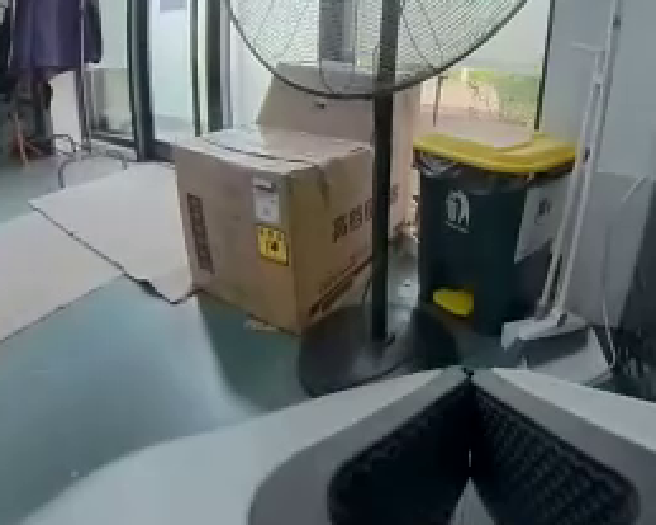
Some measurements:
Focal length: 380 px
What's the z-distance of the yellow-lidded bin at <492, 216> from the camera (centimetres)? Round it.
It's about 87 centimetres away.
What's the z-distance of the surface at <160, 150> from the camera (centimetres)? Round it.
It's about 267 centimetres away.
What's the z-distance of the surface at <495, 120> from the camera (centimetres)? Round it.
It's about 133 centimetres away.
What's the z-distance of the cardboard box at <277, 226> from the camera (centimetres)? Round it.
It's about 97 centimetres away.
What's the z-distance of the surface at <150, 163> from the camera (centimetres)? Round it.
It's about 265 centimetres away.
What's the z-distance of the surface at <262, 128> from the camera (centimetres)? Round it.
It's about 130 centimetres away.
